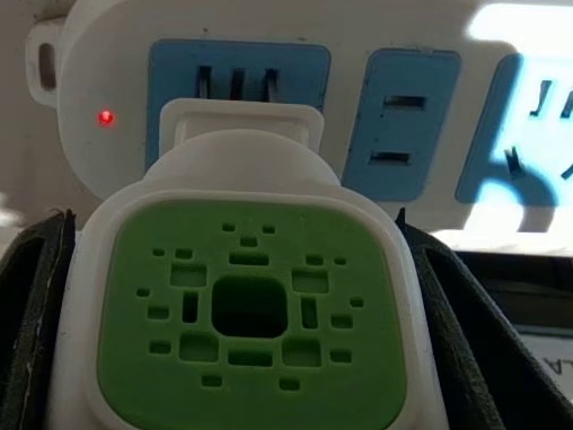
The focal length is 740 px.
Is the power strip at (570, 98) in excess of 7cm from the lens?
yes
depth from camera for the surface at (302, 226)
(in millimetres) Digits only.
94
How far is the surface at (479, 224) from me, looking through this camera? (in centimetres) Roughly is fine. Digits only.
18
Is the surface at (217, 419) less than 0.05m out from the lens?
no
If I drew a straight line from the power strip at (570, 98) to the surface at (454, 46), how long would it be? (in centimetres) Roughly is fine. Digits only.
3
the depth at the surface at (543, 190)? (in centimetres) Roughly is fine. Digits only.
18
